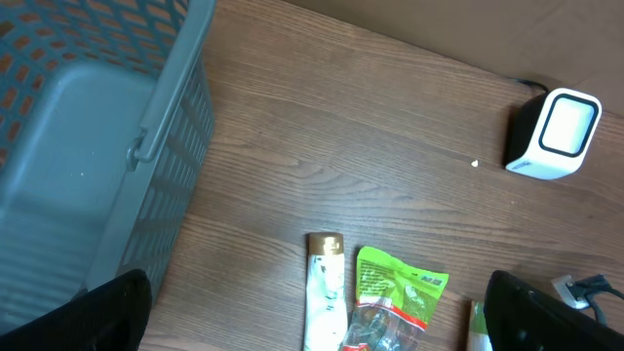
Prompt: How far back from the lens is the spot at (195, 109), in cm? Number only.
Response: 31.8

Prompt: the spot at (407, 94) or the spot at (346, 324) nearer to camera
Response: spot at (346, 324)

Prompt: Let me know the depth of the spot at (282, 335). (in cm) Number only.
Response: 44.4

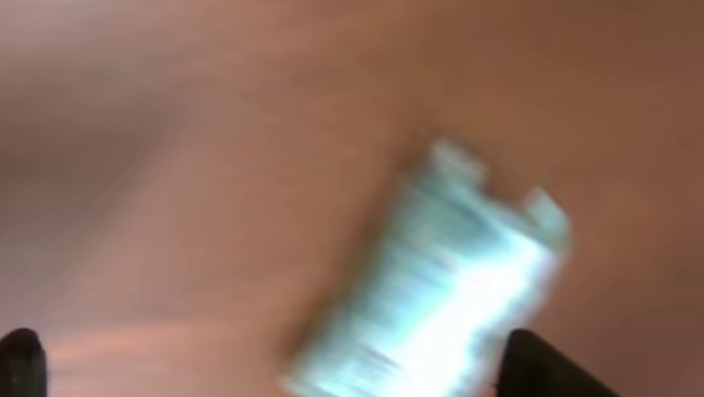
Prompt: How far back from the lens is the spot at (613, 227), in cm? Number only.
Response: 37.7

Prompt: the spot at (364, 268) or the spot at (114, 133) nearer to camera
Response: spot at (114, 133)

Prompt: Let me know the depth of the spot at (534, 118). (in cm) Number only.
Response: 31.7

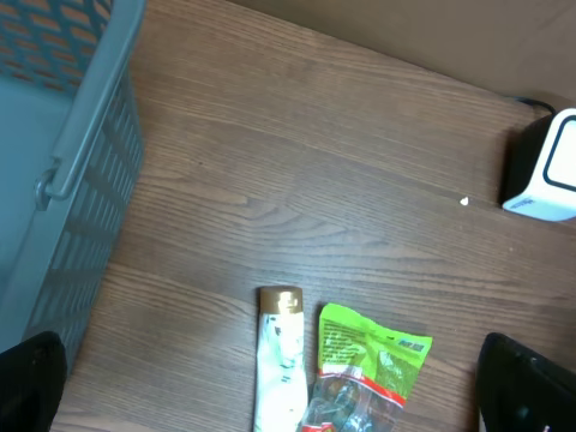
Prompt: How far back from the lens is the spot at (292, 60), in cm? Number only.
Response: 52.8

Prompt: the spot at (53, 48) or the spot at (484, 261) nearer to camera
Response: spot at (53, 48)

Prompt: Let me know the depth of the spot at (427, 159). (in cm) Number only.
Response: 53.6

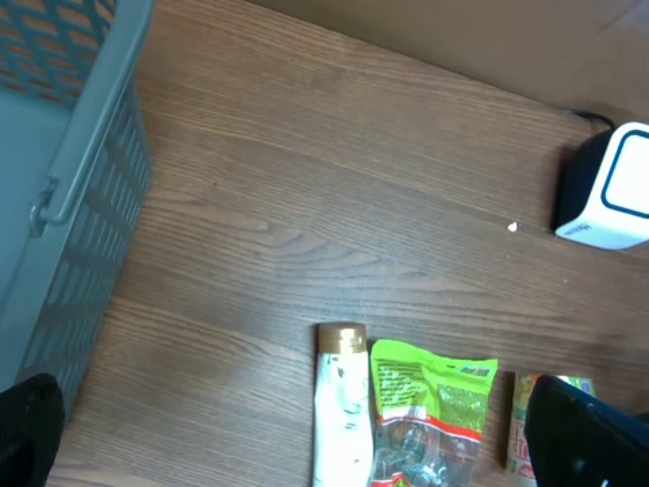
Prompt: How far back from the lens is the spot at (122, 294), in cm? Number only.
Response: 44.1

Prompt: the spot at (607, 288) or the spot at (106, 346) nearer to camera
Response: spot at (106, 346)

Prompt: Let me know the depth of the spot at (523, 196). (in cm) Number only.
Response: 55.0

